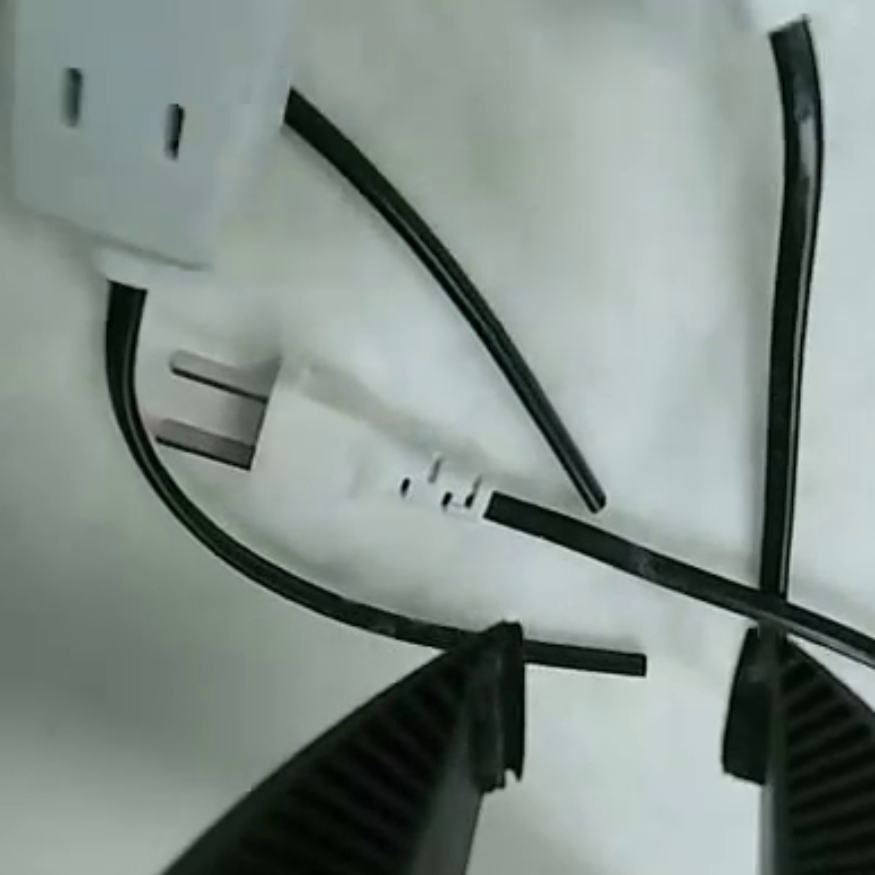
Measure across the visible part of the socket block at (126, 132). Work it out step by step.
Real size ≈ 3.2 cm
Edge pixels: (10, 132), (274, 132)
Size in the image = 274 - 10 = 264 px
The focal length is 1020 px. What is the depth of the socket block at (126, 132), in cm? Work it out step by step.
Depth = focal length * real size / size in the image = 1020 * 3.2 / 264 = 12.4 cm
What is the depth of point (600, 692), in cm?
19.8
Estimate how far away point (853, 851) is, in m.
0.091
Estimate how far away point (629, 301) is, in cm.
15.9
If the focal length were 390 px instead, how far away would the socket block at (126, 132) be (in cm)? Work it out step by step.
Depth = focal length * real size / size in the image = 390 * 3.2 / 264 = 4.7 cm
